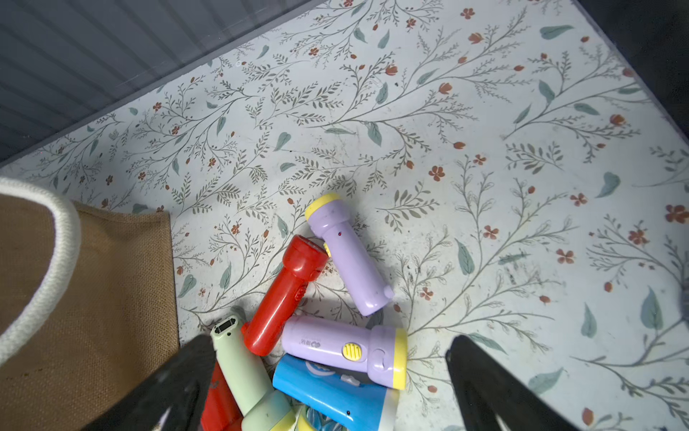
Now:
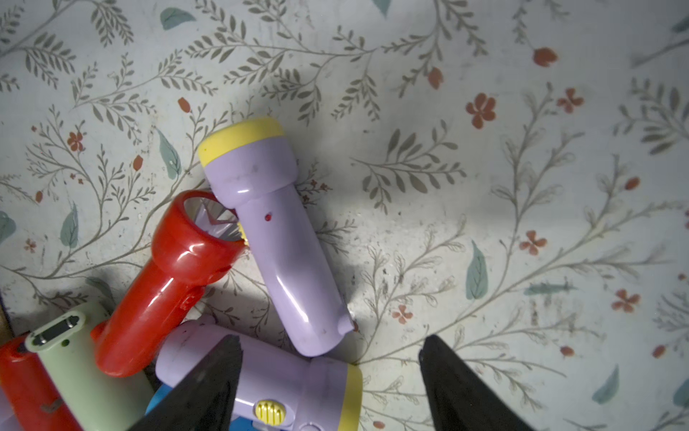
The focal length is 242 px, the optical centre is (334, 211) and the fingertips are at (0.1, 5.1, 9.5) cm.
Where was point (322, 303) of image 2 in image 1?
[372, 278]
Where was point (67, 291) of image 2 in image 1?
[218, 318]
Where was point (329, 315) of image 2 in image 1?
[378, 285]
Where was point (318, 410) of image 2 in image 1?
[381, 342]
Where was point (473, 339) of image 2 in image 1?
[478, 302]
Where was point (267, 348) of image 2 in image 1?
[345, 324]
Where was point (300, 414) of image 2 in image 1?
[370, 348]
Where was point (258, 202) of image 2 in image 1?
[334, 228]
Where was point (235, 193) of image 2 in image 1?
[322, 227]
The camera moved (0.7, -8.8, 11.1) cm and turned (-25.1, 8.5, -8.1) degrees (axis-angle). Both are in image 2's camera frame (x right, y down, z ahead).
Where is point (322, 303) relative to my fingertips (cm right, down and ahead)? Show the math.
Match in image 1: (372, 278)
Lens distortion: small
Corrected for the turn = (372, 278) rotated by (25.1, -8.5, 8.1) degrees = (333, 172)
Disparity in y = 172 − 303 = -131 px
Pixels from centre = 172 − 211 = -39 px
Depth = (focal length × move down − pixels from centre × move ahead) ÷ disparity = (242 × (-8.8) − (-39) × 11.1) ÷ (-131) = (-2129.6 − (-432.9)) ÷ (-131) = -1696.7 ÷ (-131) = 13.0 cm
Right of the camera ≈ -0.6 cm
Down from the camera ≈ 4.6 cm
Offset = (right, down, depth) − fingertips = (-0.6, 4.6, 13.0) − (0.1, 5.1, 9.5) = (-0.7, -0.5, 3.5) cm
Between the fingers? no
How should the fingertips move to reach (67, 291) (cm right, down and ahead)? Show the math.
Match in image 1: (218, 318)
Lens distortion: small
Corrected for the turn = (218, 318) rotated by (25.1, -8.5, 8.1) degrees = (174, 190)
Disparity in x = 174 − 67 = 107 px
Pixels from centre = 174 − 334 = -160 px
Depth = (focal length × move right − pixels from centre × move ahead) ÷ disparity = (242 × 0.7 − (-160) × 11.1) ÷ 107 = (169.4 − (-1776)) ÷ 107 = 1945.4 ÷ 107 = 18.2 cm
Right of the camera ≈ -20.1 cm
Down from the camera ≈ 5.6 cm
Offset = (right, down, depth) − fingertips = (-20.1, 5.6, 18.2) − (0.1, 5.1, 9.5) = (-20.2, 0.5, 8.7) cm
Between the fingers? no
